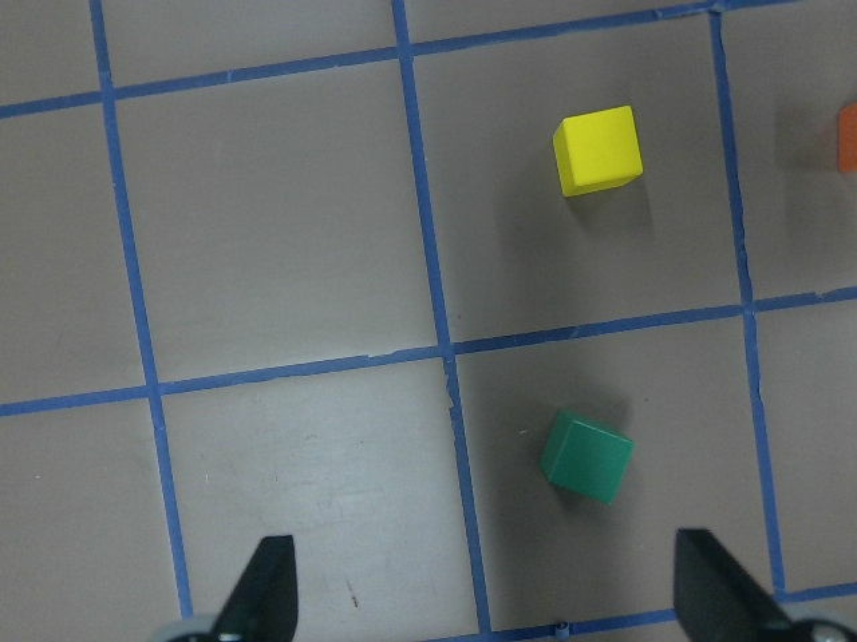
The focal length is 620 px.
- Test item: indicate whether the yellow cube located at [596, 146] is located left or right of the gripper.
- In the photo, the yellow cube located at [596, 146] is found to the right of the gripper.
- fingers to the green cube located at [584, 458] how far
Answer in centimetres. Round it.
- The separation between the fingertips and the green cube located at [584, 458] measures 30 cm.
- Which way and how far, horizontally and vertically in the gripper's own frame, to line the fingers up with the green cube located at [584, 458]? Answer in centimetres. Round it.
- The in-plane displacement from the gripper axis to the green cube located at [584, 458] amounts to 9 cm right and 7 cm down.
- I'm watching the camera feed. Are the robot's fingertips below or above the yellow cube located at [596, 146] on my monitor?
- The robot's fingertips appear below the yellow cube located at [596, 146] in the frame.
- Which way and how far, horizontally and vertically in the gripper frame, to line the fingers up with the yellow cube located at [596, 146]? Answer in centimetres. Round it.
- The sideways and vertical offset from the gripper's axis to the yellow cube located at [596, 146] is 10 cm right and 15 cm up.
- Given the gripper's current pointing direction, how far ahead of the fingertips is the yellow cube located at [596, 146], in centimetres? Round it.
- Along the tool axis, the yellow cube located at [596, 146] sits beyond the tool tip by 30 cm.
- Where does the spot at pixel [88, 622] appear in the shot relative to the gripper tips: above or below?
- In the shot, the spot at pixel [88, 622] is below the gripper tips.
